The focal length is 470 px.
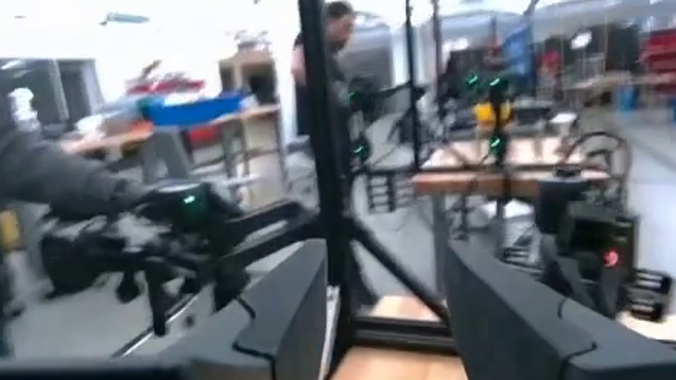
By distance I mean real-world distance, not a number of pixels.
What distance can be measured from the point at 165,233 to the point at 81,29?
4174 mm

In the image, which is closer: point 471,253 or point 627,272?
point 471,253

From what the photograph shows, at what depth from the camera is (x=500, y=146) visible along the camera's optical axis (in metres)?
1.988

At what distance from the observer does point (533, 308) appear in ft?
0.234

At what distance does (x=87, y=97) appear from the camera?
14.082 feet

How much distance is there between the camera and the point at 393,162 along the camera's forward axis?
223.1 cm

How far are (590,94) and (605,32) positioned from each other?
2.324ft

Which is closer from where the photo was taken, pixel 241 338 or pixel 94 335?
pixel 241 338

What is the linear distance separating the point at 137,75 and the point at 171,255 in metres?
4.276

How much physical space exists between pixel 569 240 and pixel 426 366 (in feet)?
1.051

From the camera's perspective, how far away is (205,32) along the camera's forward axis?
15.443ft

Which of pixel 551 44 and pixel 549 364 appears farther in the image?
pixel 551 44

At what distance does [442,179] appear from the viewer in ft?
6.455

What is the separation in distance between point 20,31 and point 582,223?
4.665 metres

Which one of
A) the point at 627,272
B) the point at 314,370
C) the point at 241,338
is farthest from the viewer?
the point at 627,272

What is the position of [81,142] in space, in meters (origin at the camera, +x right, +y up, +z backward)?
(-1.944, 0.363, -3.581)

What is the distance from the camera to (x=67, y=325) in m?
2.969

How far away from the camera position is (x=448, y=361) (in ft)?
2.414

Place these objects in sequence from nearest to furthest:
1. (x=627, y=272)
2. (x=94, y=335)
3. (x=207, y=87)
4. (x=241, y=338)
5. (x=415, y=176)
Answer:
(x=241, y=338) → (x=627, y=272) → (x=415, y=176) → (x=94, y=335) → (x=207, y=87)

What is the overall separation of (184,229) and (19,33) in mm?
4121

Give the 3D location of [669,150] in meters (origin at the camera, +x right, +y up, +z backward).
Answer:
(3.665, 0.431, -5.061)

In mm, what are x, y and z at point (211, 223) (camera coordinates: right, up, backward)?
(-229, -60, -859)

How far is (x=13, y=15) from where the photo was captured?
12.650ft
